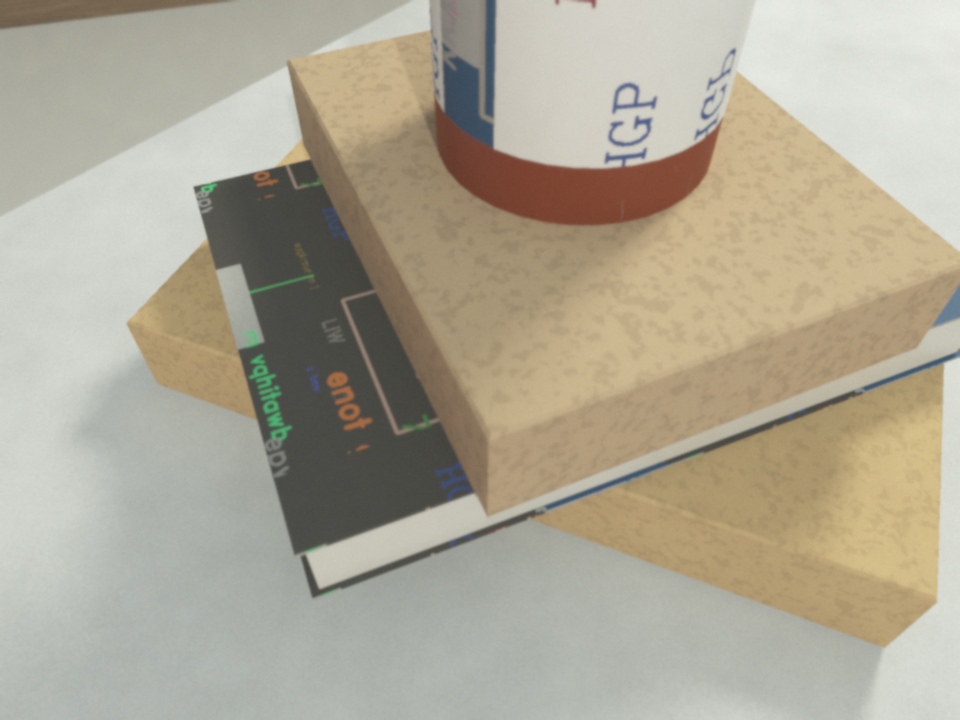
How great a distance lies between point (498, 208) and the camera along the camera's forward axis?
169 mm

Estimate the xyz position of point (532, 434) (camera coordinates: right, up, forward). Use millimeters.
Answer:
(9, -13, 135)

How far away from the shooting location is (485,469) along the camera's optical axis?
14.0cm

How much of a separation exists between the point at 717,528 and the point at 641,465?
22mm

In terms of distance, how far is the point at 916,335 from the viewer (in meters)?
0.174

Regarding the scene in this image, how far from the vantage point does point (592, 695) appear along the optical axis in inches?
7.06

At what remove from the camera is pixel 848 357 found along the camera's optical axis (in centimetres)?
16.7

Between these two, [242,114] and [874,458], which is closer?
[874,458]

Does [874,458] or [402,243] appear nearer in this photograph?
[402,243]

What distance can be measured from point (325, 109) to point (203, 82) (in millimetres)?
1883

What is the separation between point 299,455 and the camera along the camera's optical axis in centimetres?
16.1

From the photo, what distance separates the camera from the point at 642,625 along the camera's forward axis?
0.623 feet

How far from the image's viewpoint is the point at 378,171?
17.7 cm

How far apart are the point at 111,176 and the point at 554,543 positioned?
9.00 inches

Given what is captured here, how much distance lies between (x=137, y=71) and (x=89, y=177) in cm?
184.5

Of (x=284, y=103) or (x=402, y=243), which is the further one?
(x=284, y=103)

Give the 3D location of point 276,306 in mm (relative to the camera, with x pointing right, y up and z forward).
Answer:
(-50, 13, 189)
